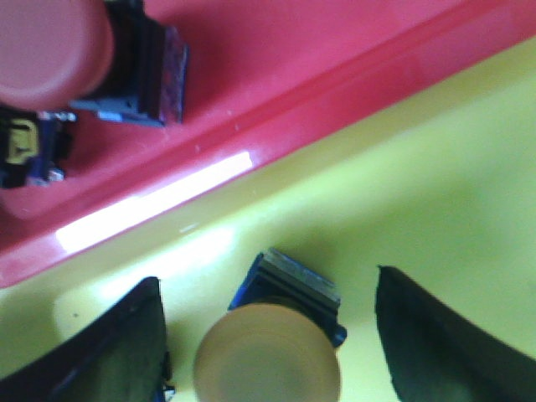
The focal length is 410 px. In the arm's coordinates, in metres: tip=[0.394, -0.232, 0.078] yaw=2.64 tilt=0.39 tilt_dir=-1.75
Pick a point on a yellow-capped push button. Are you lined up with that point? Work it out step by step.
Yellow-capped push button: pixel (270, 373)
Where the gripper would land: (275, 304)
Error right in the picture ~ 0.001 m
Error up in the picture ~ -0.012 m
Picture right, in the arm's axes = (cos(yaw), sin(yaw)) = (cos(2.64), sin(2.64)) = (-0.877, 0.481)
Picture up, in the arm's axes = (-sin(yaw), cos(yaw)) = (-0.481, -0.877)
Move = error right * picture right + error up * picture up = 0.001 * (-0.877, 0.481) + (-0.012) * (-0.481, -0.877) = (0.005, 0.011) m
Target = tip + move = (0.394, -0.232) + (0.005, 0.011) = (0.399, -0.221) m
Length of the move = sqrt(0.005**2 + 0.011**2) = 0.012 m
Lined up (within 0.02 m)? 0.012 < 0.02, so yes
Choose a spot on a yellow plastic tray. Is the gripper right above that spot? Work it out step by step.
Yellow plastic tray: pixel (436, 185)
Where the gripper would land: (275, 304)
Error right in the picture ~ 0.061 m
Error up in the picture ~ 0.033 m
Picture right, in the arm's axes = (cos(yaw), sin(yaw)) = (cos(2.64), sin(2.64)) = (-0.877, 0.481)
Picture up, in the arm's axes = (-sin(yaw), cos(yaw)) = (-0.481, -0.877)
Move = error right * picture right + error up * picture up = 0.061 * (-0.877, 0.481) + 0.033 * (-0.481, -0.877) = (-0.069, 0.000) m
Target = tip + move = (0.394, -0.232) + (-0.069, 0.000) = (0.325, -0.232) m
Length of the move = sqrt((-0.069)**2 + 0.000**2) = 0.069 m
Lined up (within 0.02 m)? 0.069 >= 0.02, so no
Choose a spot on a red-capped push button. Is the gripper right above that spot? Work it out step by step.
Red-capped push button: pixel (49, 46)
Where the gripper would land: (275, 304)
Error right in the picture ~ -0.049 m
Error up in the picture ~ 0.068 m
Picture right, in the arm's axes = (cos(yaw), sin(yaw)) = (cos(2.64), sin(2.64)) = (-0.877, 0.481)
Picture up, in the arm's axes = (-sin(yaw), cos(yaw)) = (-0.481, -0.877)
Move = error right * picture right + error up * picture up = -0.049 * (-0.877, 0.481) + 0.068 * (-0.481, -0.877) = (0.010, -0.083) m
Target = tip + move = (0.394, -0.232) + (0.010, -0.083) = (0.404, -0.315) m
Length of the move = sqrt(0.010**2 + (-0.083)**2) = 0.084 m
Lined up (within 0.02 m)? 0.084 >= 0.02, so no
